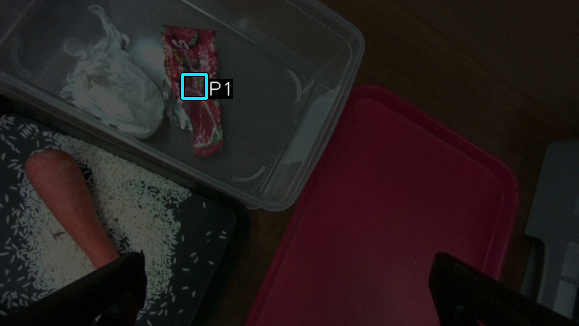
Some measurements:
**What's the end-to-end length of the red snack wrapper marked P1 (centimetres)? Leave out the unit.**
13.6

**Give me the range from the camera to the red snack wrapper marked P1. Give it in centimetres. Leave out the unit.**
30.8

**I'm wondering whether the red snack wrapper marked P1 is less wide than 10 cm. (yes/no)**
Yes

